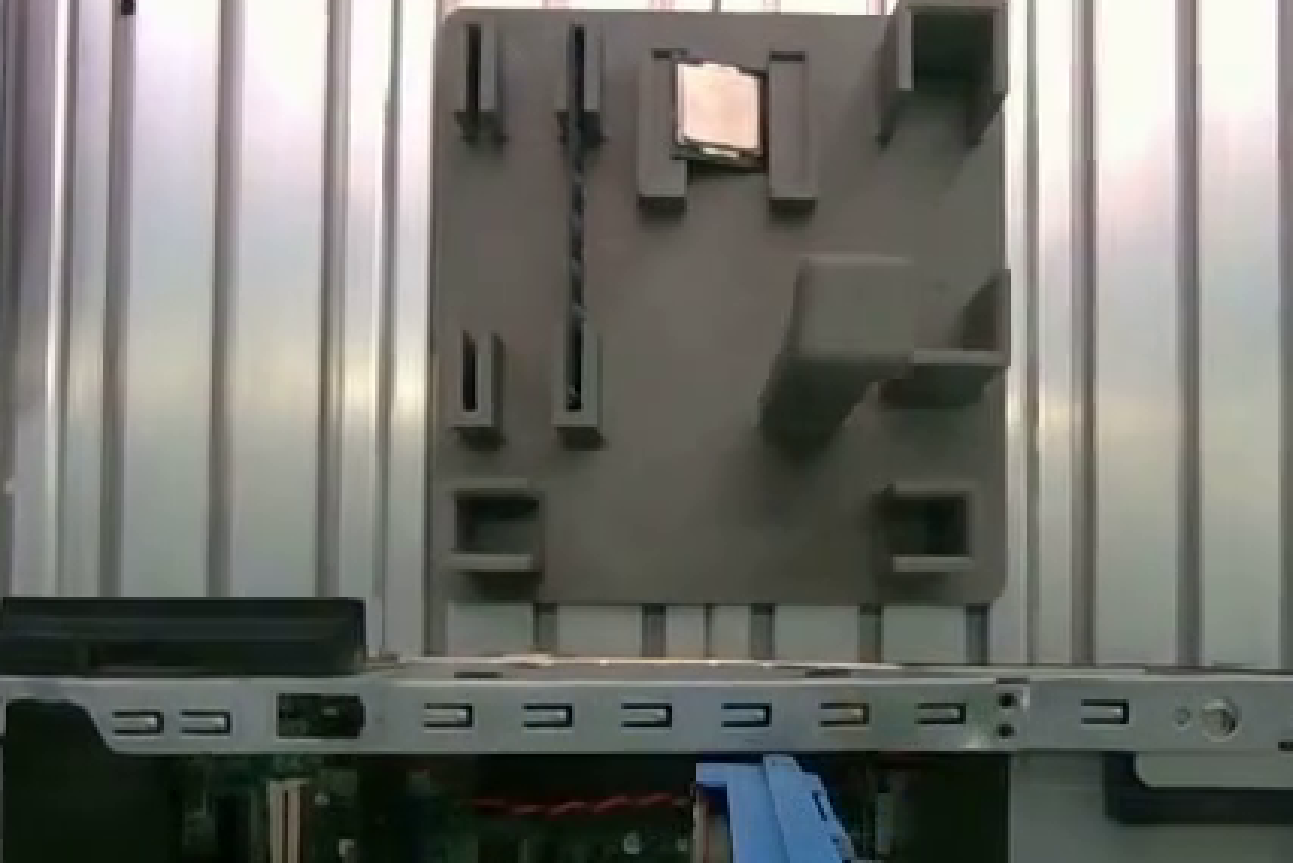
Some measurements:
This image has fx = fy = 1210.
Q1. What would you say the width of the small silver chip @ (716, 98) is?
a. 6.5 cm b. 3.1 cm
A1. b

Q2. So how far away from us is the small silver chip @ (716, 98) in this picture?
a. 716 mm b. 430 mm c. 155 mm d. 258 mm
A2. b

